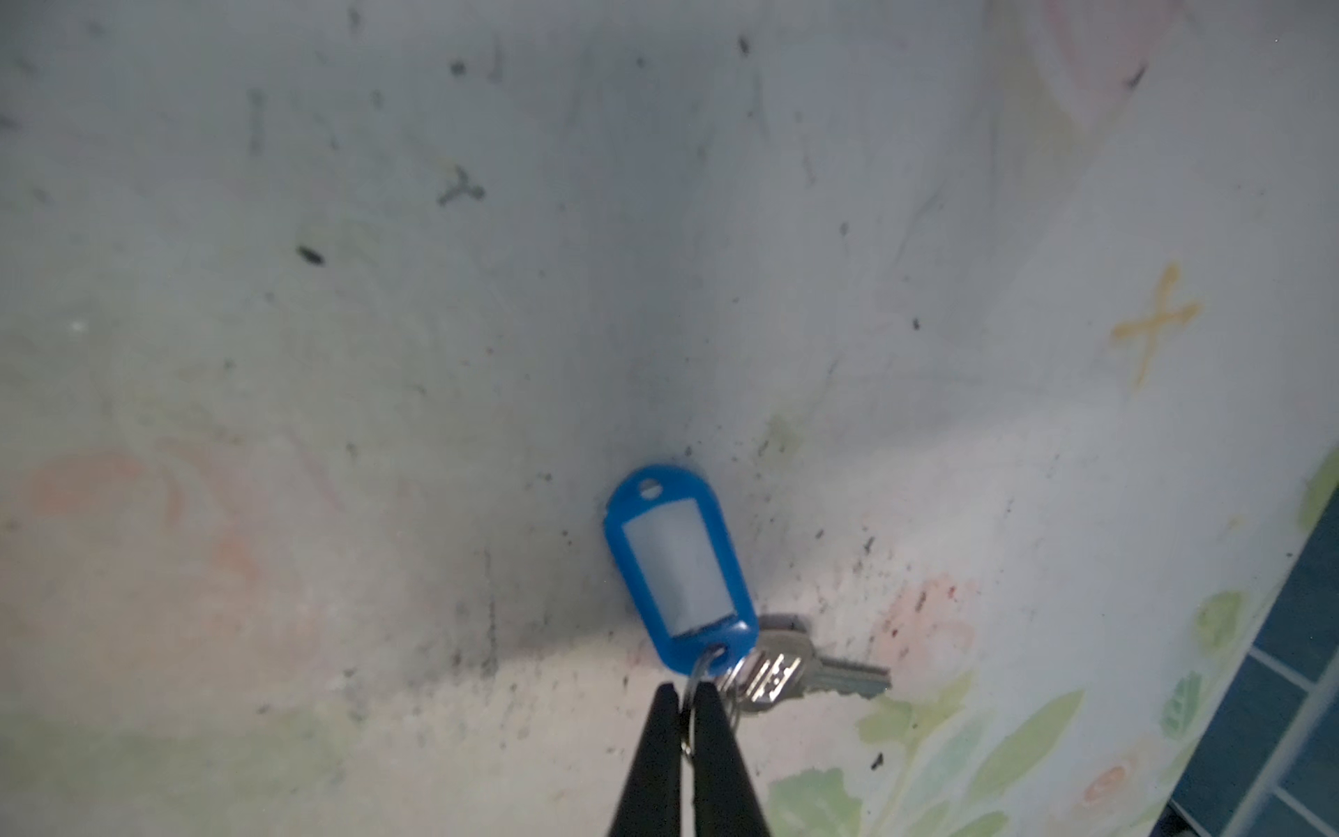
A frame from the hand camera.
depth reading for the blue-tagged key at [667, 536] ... 0.087 meters
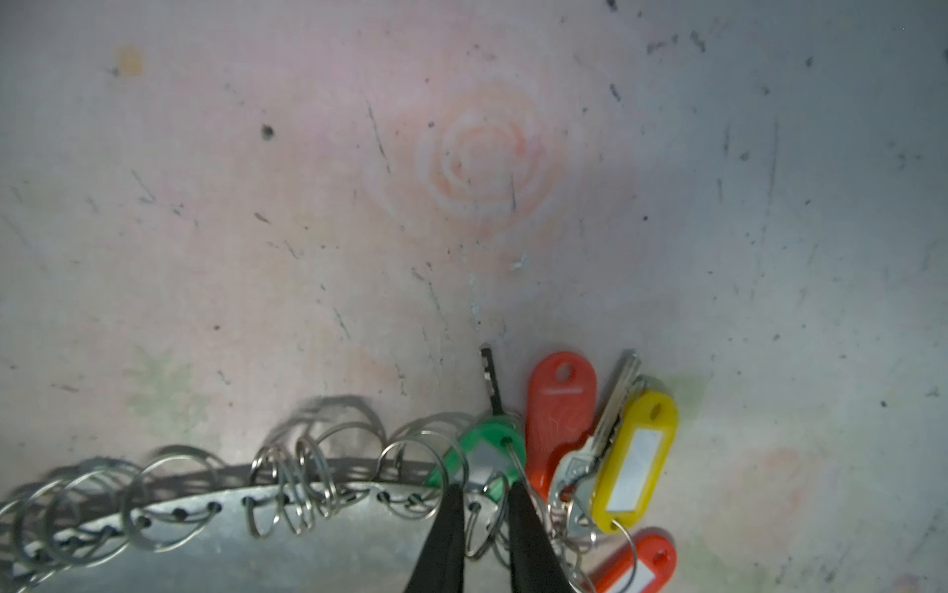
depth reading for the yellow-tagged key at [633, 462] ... 0.109 meters
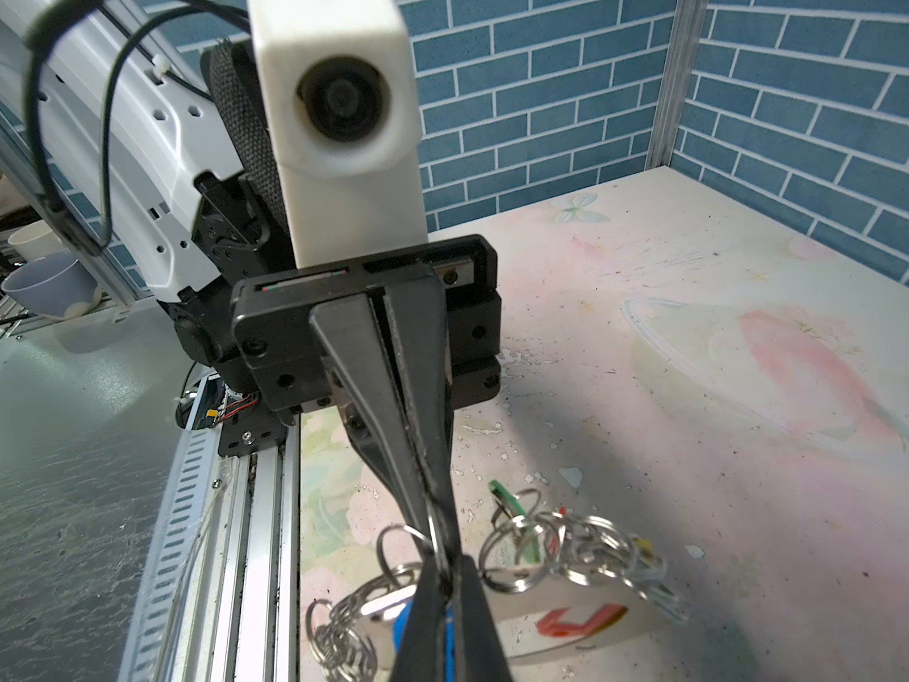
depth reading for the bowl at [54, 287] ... 0.620 meters
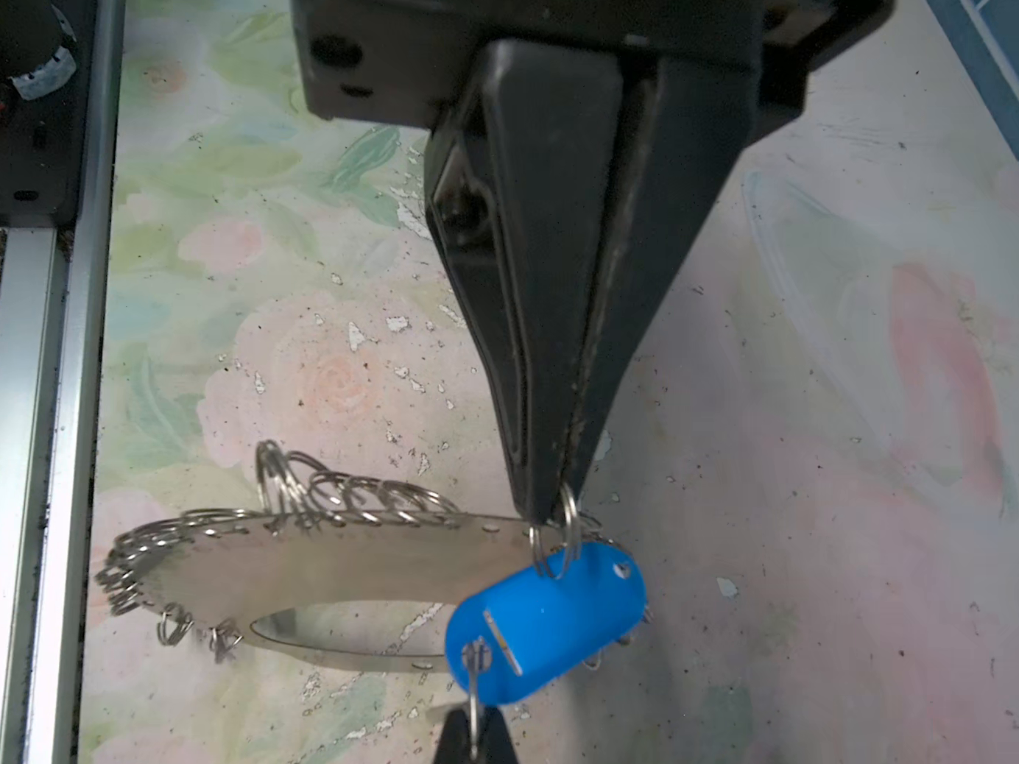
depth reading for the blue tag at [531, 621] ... 0.109 meters
